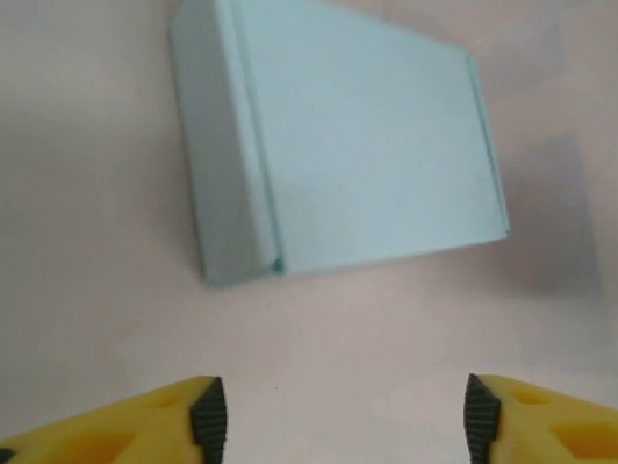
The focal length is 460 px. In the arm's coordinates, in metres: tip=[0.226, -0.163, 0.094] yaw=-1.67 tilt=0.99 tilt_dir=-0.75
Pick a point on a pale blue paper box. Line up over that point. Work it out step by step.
Pale blue paper box: pixel (336, 129)
Where the gripper would land: (179, 384)
Gap right in the image ~ 0.033 m
Gap up in the image ~ 0.089 m
Image right, in the arm's axes = (cos(yaw), sin(yaw)) = (cos(-1.67), sin(-1.67)) = (-0.099, -0.995)
Image up, in the arm's axes = (-sin(yaw), cos(yaw)) = (0.995, -0.099)
Move = gap right * image right + gap up * image up = 0.033 * (-0.099, -0.995) + 0.089 * (0.995, -0.099) = (0.085, -0.042) m
New position = tip + move = (0.226, -0.163) + (0.085, -0.042) = (0.311, -0.205) m
Distance to move = sqrt(0.085**2 + (-0.042)**2) = 0.095 m
Lined up before moving (within 0.02 m)? 0.095 >= 0.02, so no
